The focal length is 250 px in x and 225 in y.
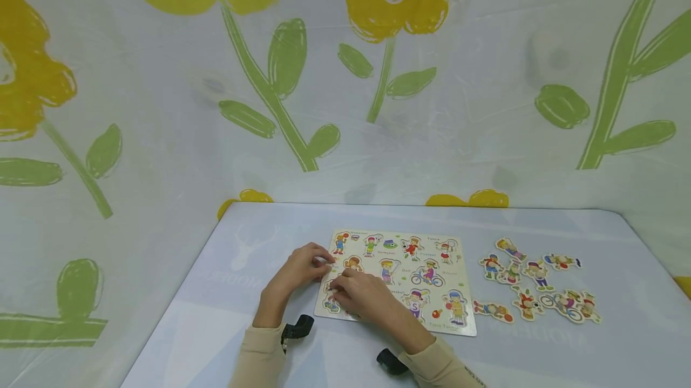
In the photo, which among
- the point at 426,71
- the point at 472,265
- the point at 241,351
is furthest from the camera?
the point at 472,265

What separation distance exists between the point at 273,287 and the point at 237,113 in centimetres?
39.6

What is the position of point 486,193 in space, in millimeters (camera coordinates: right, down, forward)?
(346, 1, 629)

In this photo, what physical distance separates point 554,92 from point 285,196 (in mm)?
632

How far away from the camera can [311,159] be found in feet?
1.976

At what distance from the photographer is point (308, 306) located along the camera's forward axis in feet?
1.646

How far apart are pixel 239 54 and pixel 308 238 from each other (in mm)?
443

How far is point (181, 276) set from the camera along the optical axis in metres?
0.569

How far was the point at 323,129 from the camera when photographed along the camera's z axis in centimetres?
54.6

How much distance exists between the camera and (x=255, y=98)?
19.87 inches

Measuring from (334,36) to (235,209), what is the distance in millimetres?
540

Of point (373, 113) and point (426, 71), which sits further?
point (373, 113)

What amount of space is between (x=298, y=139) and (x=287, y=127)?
3.9 centimetres

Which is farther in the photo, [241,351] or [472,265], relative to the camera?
[472,265]

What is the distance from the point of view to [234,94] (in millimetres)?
502

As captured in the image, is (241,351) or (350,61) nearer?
(241,351)

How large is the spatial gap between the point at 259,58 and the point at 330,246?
1.470 feet

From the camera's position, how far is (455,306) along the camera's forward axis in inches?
18.96

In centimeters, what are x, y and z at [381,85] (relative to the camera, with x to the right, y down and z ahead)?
(6.2, -22.3, 46.9)

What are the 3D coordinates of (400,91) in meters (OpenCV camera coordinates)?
(0.098, -0.210, 0.471)

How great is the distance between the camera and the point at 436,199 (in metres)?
0.655

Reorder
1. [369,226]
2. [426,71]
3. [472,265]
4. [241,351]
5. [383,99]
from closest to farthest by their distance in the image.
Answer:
[241,351]
[426,71]
[383,99]
[472,265]
[369,226]

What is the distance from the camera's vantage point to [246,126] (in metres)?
0.554
